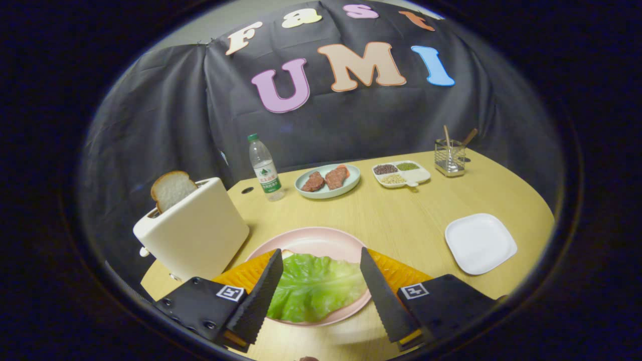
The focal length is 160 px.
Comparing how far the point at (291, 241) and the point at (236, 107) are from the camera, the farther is the point at (236, 107).
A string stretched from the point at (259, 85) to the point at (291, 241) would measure 35.0 inches.
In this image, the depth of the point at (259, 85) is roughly 26.4 inches.
